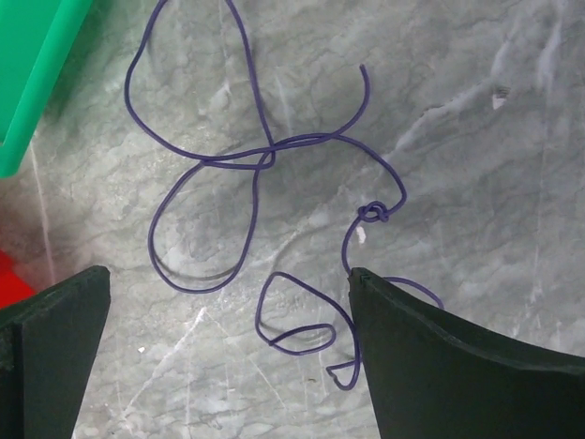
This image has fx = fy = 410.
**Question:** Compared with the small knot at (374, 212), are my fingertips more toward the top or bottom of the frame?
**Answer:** The fingertips are nearer the bottom of the frame than the small knot at (374, 212).

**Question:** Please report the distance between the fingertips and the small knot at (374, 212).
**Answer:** Looks like 6.9 cm.

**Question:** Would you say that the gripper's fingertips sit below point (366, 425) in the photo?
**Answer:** No.

